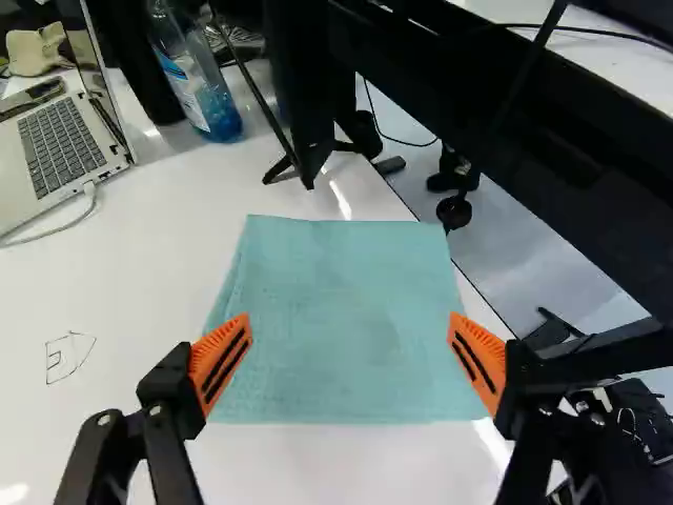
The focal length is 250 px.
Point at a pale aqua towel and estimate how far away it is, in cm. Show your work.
Pixel: (349, 302)
Edge pixels: (345, 222), (345, 422)
Size in pixels = 422 − 222 = 200 px
Actual size ≈ 20.8 cm
Depth = focal length × actual size ÷ size in pixels = 250 × 20.8 ÷ 200 = 26.0 cm
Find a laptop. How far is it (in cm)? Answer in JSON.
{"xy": [64, 144], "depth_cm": 39.2}
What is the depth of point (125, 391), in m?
0.228
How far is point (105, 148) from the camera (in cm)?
38.4
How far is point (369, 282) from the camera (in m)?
0.272
